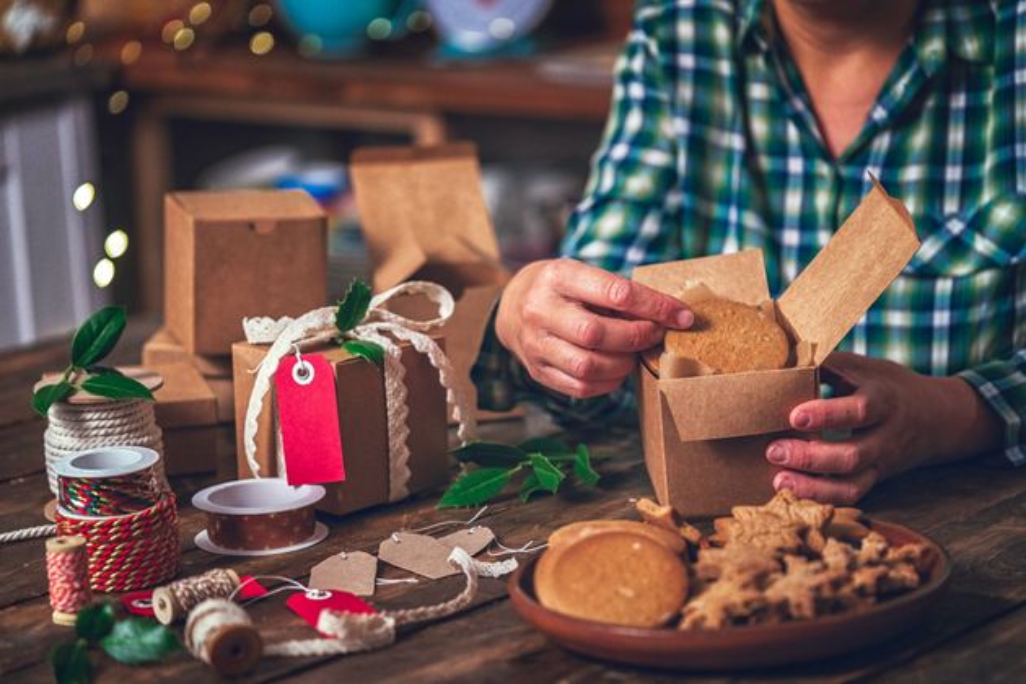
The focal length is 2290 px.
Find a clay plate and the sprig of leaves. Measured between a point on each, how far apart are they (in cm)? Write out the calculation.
Clay plate: at (741, 639), depth ~ 119.7 cm
Sprig of leaves: at (512, 464), depth ~ 153.8 cm
Difference in the image plane ~ 14.1 cm
Depth difference = 153.8 - 119.7 = 34.1 cm
Distance = sqrt(difference in the image plane**2 + depth difference**2) = sqrt(14.1**2 + 34.1**2) = 36.9 cm
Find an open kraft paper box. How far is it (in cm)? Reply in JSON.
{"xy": [758, 404], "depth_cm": 139.7}
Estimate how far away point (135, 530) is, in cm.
133.6
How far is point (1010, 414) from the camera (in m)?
1.555
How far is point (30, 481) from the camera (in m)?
1.559
